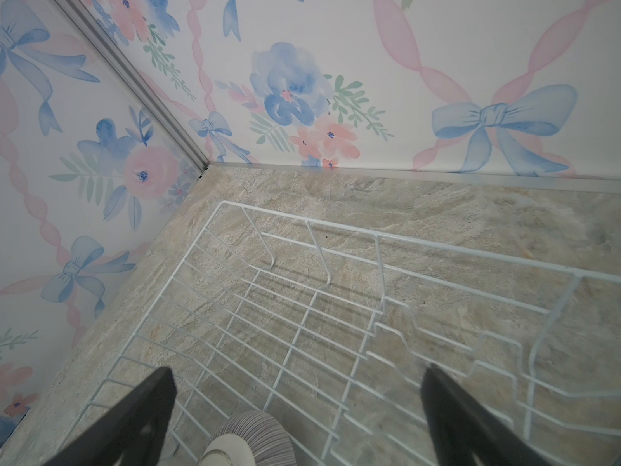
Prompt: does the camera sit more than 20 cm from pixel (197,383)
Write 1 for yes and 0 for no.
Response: 1

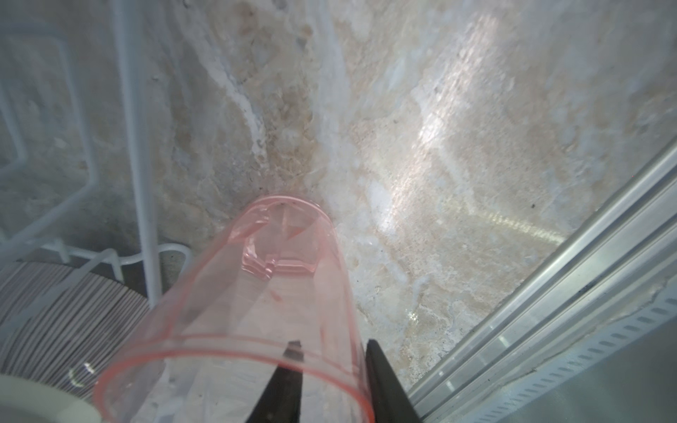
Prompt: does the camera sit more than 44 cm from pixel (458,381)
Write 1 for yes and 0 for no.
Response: 0

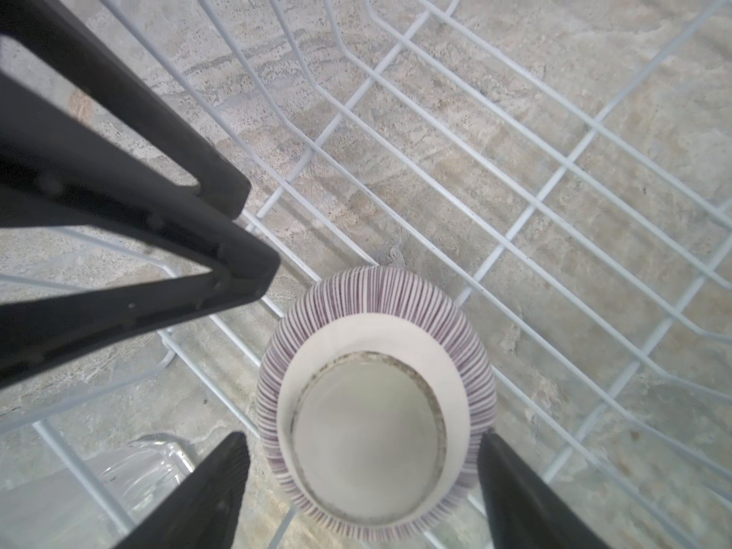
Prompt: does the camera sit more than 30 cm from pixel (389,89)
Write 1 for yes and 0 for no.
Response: 0

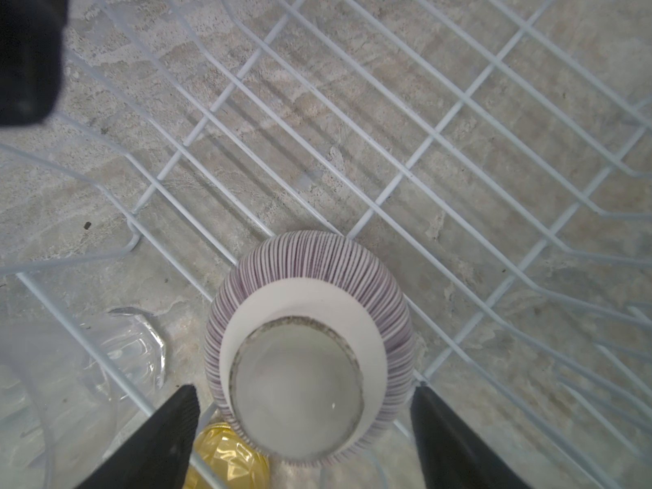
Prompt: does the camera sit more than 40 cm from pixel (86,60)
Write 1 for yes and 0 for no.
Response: 0

